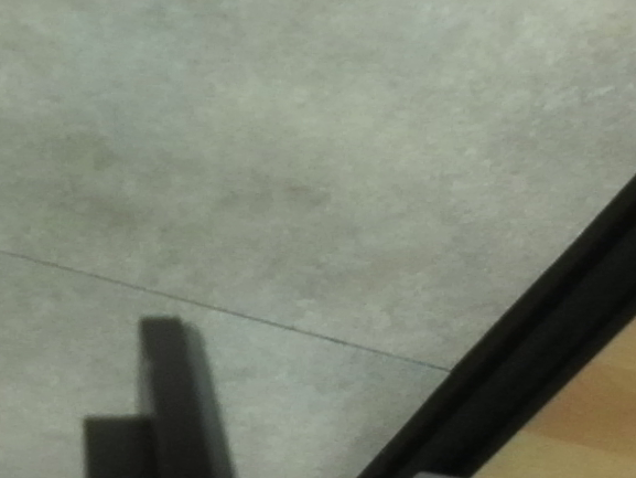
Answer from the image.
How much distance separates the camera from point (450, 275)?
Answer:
36.4 centimetres
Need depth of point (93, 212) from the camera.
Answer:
31.4 centimetres
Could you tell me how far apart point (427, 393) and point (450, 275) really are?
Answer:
5.2 centimetres
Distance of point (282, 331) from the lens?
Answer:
36.2 centimetres
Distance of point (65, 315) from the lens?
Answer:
33.5 centimetres
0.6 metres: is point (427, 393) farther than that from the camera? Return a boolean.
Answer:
False
